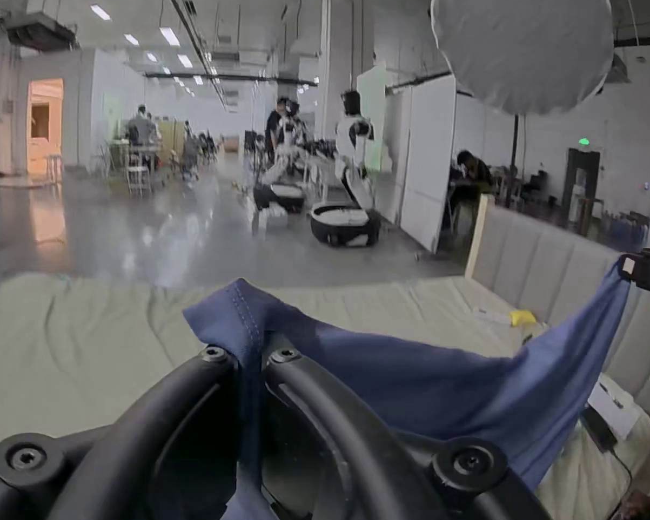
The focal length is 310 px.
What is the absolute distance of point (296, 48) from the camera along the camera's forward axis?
6349mm

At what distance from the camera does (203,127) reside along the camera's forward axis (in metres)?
6.486

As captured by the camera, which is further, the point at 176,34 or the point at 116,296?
the point at 176,34

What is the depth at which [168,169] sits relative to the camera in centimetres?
570.8

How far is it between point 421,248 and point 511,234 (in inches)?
86.58

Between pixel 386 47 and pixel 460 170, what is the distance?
4.254 m

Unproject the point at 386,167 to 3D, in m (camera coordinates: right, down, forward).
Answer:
(0.823, -1.153, 3.826)

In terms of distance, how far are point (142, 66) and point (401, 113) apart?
640.6cm

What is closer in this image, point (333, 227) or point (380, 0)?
point (333, 227)

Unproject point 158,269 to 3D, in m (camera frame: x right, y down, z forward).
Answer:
(-1.303, 0.112, 2.197)

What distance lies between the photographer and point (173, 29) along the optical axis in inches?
202.53

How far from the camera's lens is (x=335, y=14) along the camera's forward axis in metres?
4.834

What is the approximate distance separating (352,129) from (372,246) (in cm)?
119.9

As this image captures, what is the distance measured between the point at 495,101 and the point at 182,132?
6.348m

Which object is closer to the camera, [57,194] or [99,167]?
[57,194]

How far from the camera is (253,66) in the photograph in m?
6.771

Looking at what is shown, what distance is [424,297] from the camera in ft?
3.956

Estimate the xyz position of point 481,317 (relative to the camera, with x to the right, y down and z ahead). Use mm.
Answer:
(589, 229, 1078)

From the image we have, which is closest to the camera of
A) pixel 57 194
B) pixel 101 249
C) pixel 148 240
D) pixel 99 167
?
pixel 101 249

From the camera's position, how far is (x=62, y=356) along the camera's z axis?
21.78 inches

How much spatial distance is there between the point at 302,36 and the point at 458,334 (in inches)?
300.41

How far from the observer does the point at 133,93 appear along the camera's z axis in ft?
18.651

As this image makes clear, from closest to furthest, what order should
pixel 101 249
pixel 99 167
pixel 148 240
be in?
1. pixel 101 249
2. pixel 148 240
3. pixel 99 167
